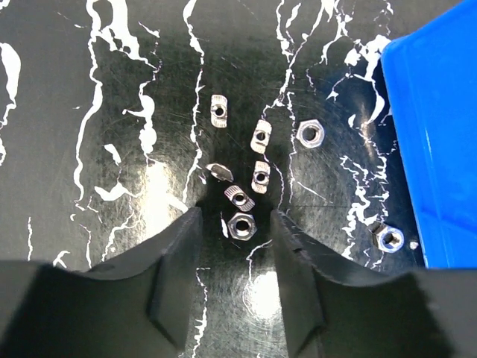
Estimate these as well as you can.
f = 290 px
[INFO] the silver nut at pixel column 242, row 227 camera range: 153 mm
[INFO] the small hex nut at pixel column 388, row 238 grip opening: 16 mm
[INFO] depth order the bright blue rectangular plastic tray vs the small hex nut at pixel column 388, row 238 - farther: the small hex nut
